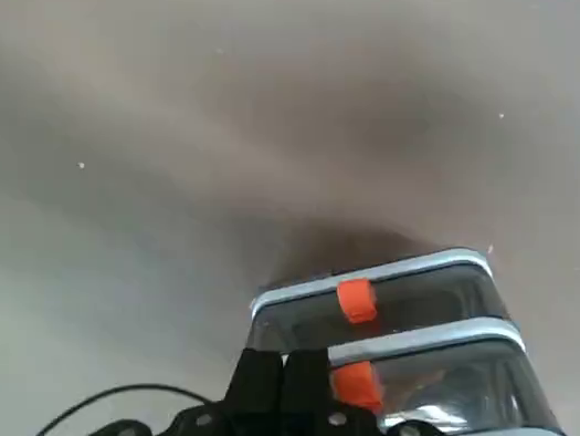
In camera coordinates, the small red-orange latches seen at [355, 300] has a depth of 194 mm.
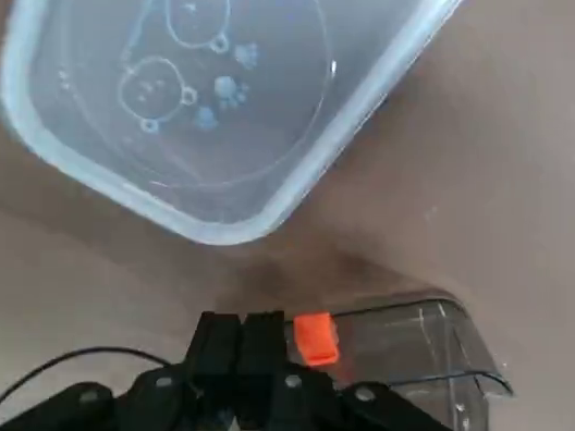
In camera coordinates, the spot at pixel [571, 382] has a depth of 215 mm.
